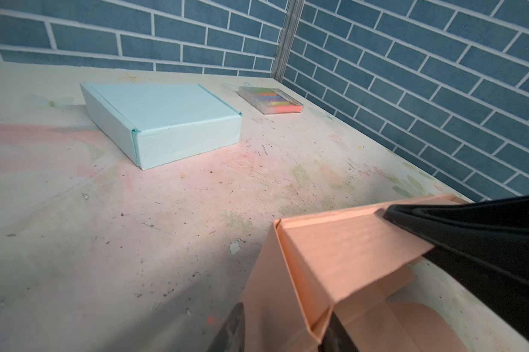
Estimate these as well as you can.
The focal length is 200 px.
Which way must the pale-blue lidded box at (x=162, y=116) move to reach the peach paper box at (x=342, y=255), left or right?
Right.
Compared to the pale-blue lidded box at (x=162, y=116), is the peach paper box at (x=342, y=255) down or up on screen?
Down.
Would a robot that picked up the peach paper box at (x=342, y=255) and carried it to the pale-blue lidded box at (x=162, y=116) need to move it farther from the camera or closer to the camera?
Farther.
